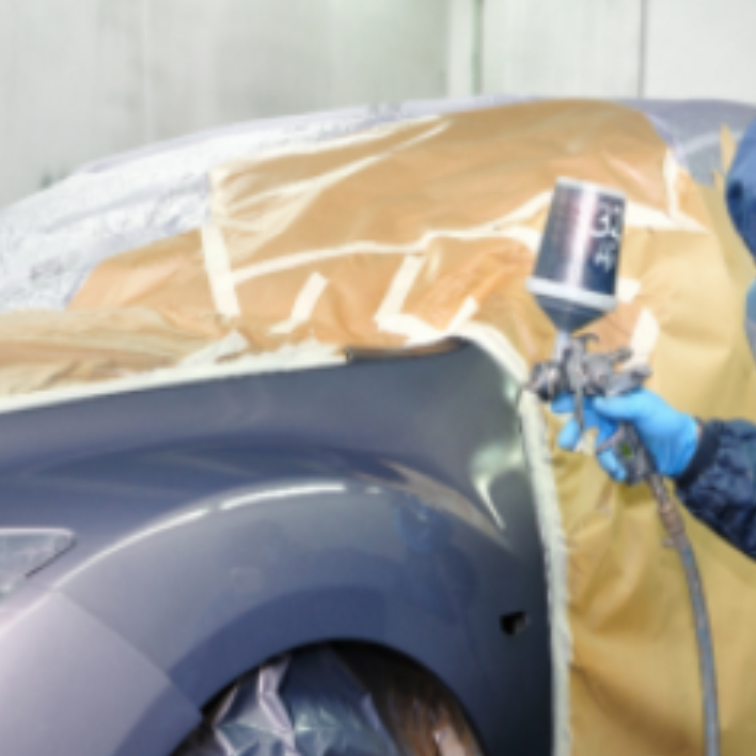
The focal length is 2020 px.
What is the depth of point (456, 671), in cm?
198.0
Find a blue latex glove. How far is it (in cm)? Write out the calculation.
Location: (645, 421)
Edges: (552, 408), (696, 443)
Span in the image = √((696 - 552)² + (443 - 408)²) = 148 px
Real span ≈ 16.3 cm
Distance from the camera = focal length × real span / span in the image = 2020 × 16.3 / 148 = 222.5 cm
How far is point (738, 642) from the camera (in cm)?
240.2
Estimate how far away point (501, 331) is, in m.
2.245
